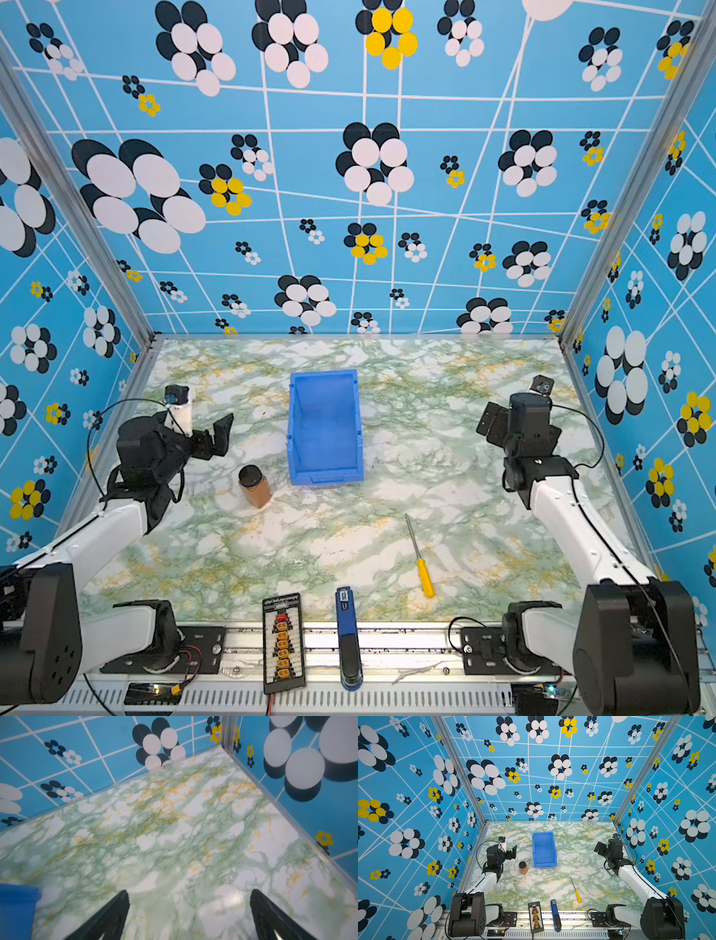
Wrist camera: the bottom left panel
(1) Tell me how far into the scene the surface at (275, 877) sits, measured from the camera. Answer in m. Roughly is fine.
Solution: 0.22 metres
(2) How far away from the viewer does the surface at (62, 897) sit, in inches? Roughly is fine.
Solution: 10 inches
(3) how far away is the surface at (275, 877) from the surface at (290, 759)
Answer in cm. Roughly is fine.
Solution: 24 centimetres
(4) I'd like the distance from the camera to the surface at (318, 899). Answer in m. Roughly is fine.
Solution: 0.20 metres
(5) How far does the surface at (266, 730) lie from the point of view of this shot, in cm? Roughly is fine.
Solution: 32 centimetres
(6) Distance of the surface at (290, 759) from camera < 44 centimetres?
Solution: Yes
